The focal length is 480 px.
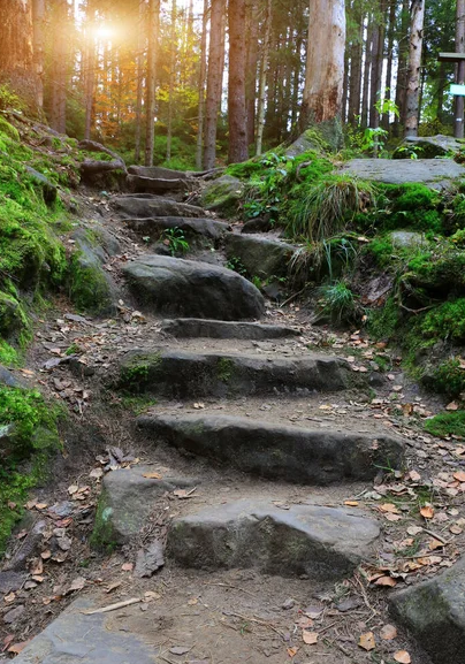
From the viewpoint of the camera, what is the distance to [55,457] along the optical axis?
10.2 feet

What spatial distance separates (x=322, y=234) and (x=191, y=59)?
1009 inches

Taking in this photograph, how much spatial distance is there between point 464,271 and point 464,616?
310cm

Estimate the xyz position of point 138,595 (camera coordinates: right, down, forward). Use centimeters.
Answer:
(-45, 128, 231)

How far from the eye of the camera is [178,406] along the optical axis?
12.0 feet

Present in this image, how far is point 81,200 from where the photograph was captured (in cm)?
660

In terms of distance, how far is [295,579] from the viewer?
2.38 metres

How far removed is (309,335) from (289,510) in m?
2.56

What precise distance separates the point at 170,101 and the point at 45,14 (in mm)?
6752

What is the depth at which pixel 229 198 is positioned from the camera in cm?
784

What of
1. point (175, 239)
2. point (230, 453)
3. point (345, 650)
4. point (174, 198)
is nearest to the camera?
point (345, 650)

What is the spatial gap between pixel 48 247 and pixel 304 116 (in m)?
6.52

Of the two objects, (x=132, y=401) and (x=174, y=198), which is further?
(x=174, y=198)

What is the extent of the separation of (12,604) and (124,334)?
2371 mm

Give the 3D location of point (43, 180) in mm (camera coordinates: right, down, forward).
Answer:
(-2113, -1695, 5336)

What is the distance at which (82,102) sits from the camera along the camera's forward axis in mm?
21899

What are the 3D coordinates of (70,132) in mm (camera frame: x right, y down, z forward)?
(-6821, -8398, 20173)

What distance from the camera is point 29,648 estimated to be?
6.35 ft

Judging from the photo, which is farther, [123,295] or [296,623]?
[123,295]

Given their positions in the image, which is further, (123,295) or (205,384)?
(123,295)

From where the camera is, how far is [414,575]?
7.43 feet

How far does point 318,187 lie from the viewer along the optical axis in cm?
612

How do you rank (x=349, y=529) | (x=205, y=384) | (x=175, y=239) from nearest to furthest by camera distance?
(x=349, y=529), (x=205, y=384), (x=175, y=239)
